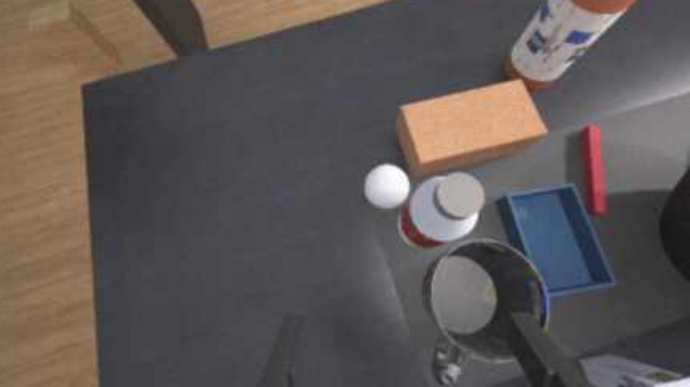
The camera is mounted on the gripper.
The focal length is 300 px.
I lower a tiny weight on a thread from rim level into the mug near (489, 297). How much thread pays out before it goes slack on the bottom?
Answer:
66 millimeters.
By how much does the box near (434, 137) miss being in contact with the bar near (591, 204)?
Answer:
60 millimeters.
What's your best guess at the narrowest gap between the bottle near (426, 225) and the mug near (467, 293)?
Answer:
5 millimeters.
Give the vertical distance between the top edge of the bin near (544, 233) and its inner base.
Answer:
23 millimeters.
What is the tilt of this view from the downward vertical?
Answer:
16°.
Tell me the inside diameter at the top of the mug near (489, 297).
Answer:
81 millimeters.
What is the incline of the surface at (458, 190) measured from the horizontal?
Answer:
0°.
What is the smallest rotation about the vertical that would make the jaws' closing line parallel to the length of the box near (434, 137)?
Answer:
13°.
